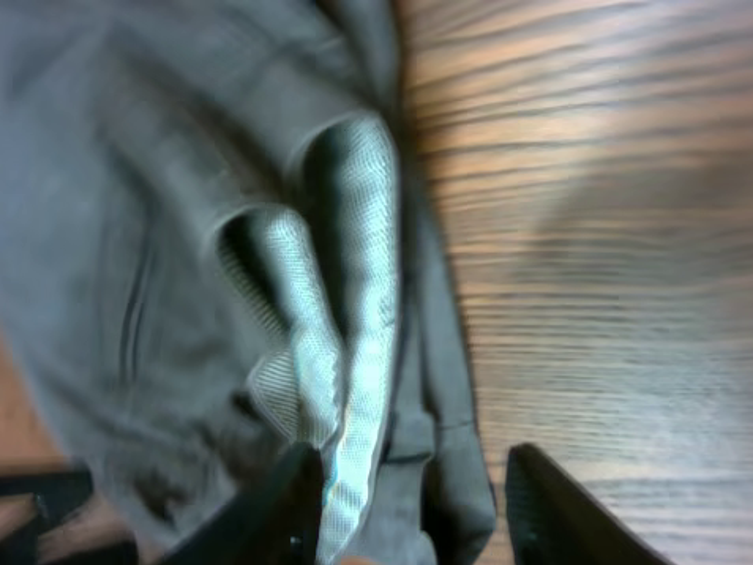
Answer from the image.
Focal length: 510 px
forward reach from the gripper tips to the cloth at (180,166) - 117 mm
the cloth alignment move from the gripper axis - 86 mm left, 32 mm up
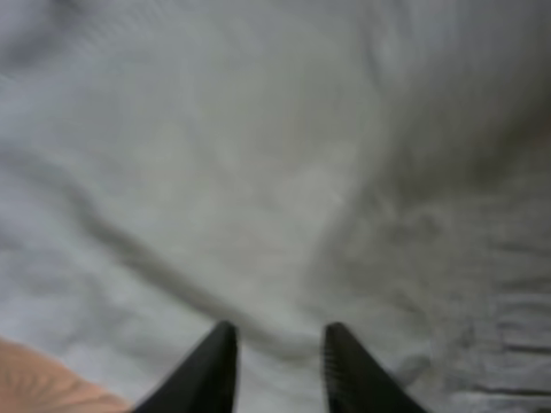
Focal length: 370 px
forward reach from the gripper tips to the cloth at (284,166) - 82 mm
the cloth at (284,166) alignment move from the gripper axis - 2 mm right, 19 mm up
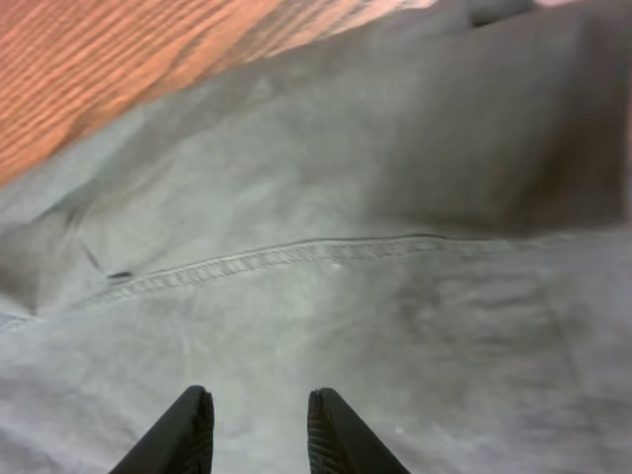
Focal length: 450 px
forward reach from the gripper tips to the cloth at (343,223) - 96 mm
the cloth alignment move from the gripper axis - 33 mm right, 5 mm up
